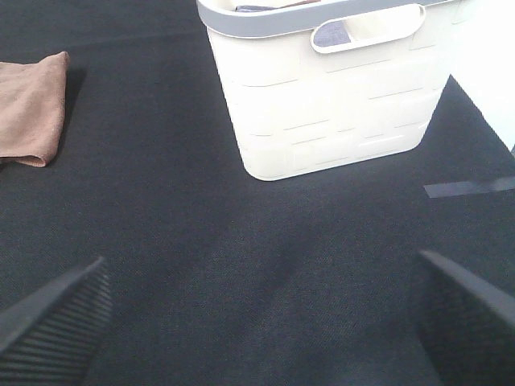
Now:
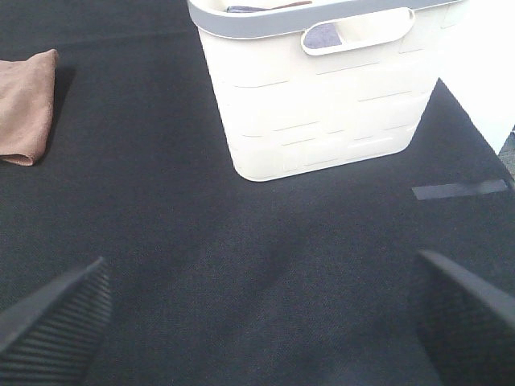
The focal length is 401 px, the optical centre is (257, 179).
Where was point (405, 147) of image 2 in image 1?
[417, 145]
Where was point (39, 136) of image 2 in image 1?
[51, 137]
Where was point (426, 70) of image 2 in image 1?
[438, 66]
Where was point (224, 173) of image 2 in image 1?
[235, 172]
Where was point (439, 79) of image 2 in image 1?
[451, 75]
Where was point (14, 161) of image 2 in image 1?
[27, 162]
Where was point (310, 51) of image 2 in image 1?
[319, 49]
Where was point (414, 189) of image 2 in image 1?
[425, 187]
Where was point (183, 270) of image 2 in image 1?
[195, 270]
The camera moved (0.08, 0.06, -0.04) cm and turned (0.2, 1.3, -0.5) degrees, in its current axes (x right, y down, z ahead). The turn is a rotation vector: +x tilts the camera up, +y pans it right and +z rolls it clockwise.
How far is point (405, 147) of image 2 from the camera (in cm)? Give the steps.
In image 1: (417, 145)
Lens distortion: small
Without the rotation = (417, 145) rotated by (-0.2, -1.3, 0.5) degrees = (407, 148)
Shift in x = 407 - 405 = 2 px, too small to triangulate
Depth ≈ 48.2 cm
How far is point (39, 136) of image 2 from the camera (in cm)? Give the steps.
In image 1: (51, 137)
Lens distortion: small
Without the rotation = (51, 137) rotated by (-0.2, -1.3, 0.5) degrees = (40, 136)
Shift in x = 40 - 39 = 1 px, too small to triangulate
Depth ≈ 52.0 cm
